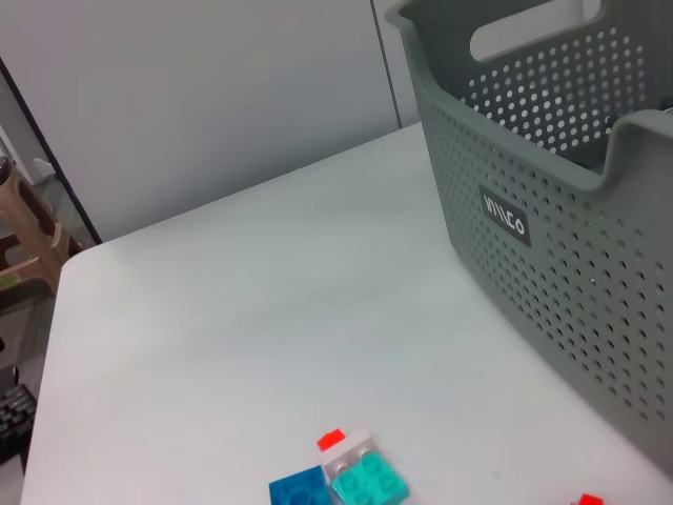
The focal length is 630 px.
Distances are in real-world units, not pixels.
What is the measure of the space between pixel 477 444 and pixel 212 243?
38.8 centimetres

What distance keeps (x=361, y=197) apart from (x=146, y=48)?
28.1cm

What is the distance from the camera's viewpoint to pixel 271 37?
0.71 m

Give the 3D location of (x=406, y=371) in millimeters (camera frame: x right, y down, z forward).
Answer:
(42, 77, 424)

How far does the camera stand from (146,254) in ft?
2.25

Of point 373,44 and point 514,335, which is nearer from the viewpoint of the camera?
point 514,335

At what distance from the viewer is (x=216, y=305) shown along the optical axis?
0.56m

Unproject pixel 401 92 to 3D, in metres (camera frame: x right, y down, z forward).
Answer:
(0.071, -0.199, 0.775)

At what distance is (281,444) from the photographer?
0.40 meters

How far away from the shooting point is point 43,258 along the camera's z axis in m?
2.33

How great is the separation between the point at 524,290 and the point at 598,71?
0.25 meters

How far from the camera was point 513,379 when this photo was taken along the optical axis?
0.39 meters

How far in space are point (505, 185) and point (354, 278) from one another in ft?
0.71

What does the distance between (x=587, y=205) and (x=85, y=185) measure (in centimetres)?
62.3

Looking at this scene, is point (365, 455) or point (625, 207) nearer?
point (625, 207)

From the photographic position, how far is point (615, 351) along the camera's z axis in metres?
0.30

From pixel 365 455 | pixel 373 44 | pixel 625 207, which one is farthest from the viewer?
pixel 373 44

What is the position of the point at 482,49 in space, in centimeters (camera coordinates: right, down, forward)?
(16.8, -24.8, 77.3)

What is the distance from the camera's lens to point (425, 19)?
45.9cm

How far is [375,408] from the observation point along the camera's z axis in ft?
1.33

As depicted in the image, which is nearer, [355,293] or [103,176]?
[355,293]

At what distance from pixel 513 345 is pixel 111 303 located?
0.39 metres

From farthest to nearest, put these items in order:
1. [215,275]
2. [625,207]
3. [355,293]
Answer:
[215,275], [355,293], [625,207]
